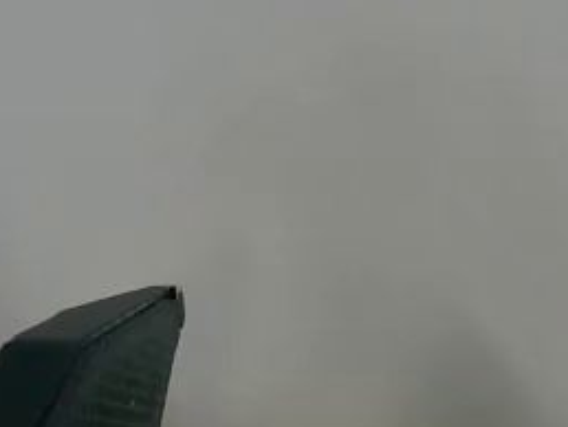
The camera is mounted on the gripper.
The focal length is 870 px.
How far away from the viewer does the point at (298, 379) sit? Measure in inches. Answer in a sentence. The camera sees the point at (298, 379) at a depth of 5 inches.
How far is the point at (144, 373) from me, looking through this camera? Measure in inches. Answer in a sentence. The camera sees the point at (144, 373) at a depth of 4 inches.
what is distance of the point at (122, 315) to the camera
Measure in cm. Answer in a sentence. The distance between the lens and the point at (122, 315) is 9 centimeters.
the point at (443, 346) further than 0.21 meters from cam no
